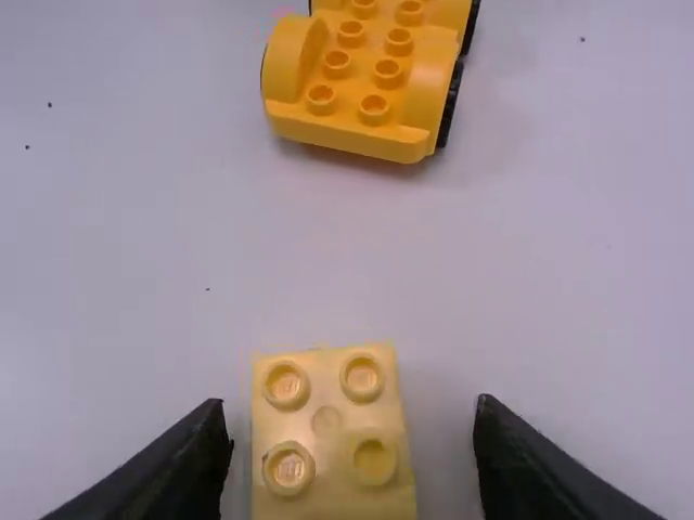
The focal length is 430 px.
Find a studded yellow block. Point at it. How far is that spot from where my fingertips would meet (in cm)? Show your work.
Where the fingertips would meet: at (351, 420), depth ≈ 9.5 cm
Studded yellow block: at (331, 452), depth ≈ 8.4 cm
Ahead = object depth − fingertip depth = 8.4 − 9.5 = -1.1 cm
Right of the fingertips ≈ -0.4 cm
Down from the fingertips ≈ 0.2 cm
Total distance = √(ahead² + right² + down²) = √((-1.1)² + (-0.4)² + 0.2²) = 1.2 cm
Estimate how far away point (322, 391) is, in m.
0.09
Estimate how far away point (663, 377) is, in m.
0.11
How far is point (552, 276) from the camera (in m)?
0.12
